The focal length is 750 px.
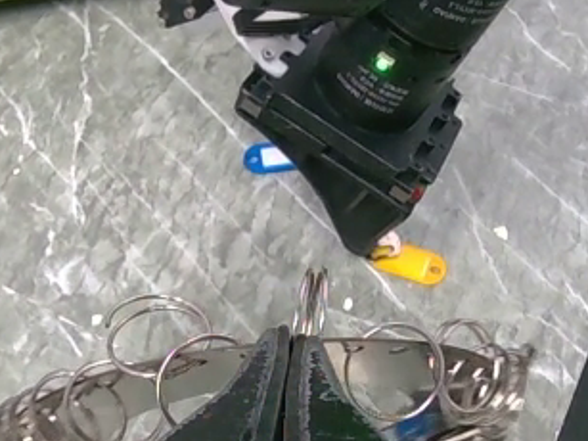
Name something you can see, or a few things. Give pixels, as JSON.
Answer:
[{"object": "keyring", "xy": [69, 407]}]

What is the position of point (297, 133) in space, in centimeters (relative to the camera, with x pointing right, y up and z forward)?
(0.2, 4.0, 35.4)

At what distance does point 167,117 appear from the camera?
0.505 meters

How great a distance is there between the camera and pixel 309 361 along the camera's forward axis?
0.412 ft

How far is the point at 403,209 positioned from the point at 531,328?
121 millimetres

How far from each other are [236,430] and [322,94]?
263 millimetres

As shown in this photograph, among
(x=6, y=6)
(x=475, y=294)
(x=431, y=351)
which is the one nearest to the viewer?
(x=431, y=351)

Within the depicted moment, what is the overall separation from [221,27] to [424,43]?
10.93 inches

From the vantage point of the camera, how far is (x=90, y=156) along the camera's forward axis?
19.22 inches

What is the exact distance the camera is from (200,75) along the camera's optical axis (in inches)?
20.64

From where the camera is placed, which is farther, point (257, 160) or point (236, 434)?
point (257, 160)

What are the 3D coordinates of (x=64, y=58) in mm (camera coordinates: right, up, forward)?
(-159, 112, 534)

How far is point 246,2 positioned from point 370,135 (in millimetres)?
105

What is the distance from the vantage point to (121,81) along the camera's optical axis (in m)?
0.523

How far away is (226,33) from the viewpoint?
21.48 inches

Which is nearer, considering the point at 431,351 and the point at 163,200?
the point at 431,351

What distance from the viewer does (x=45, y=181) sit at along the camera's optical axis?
0.478 m

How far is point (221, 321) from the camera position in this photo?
42.5 cm
